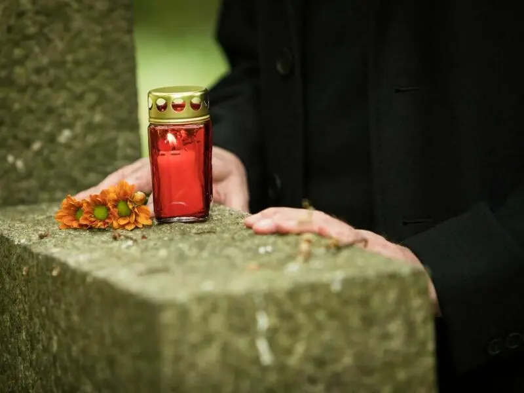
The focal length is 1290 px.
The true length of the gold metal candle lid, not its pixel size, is 0.2 feet.
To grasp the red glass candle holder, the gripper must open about 0.2 feet.
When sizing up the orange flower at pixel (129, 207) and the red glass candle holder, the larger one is the red glass candle holder.
